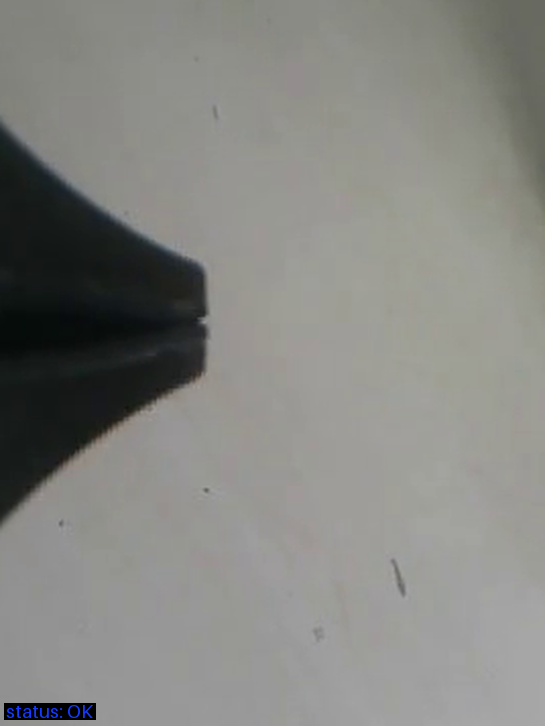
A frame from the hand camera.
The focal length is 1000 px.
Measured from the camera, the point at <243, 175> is 31.4 cm away.
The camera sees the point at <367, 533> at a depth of 33.3 cm.
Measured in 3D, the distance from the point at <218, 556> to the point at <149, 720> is 5.1 cm.
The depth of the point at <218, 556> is 31.7 cm.
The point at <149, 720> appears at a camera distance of 31.2 cm.
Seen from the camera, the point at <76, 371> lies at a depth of 8.9 cm.
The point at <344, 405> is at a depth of 32.9 cm.
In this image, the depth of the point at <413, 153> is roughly 33.3 cm.
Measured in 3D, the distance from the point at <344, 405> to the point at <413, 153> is 8.8 cm.
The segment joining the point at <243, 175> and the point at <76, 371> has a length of 23.3 cm.
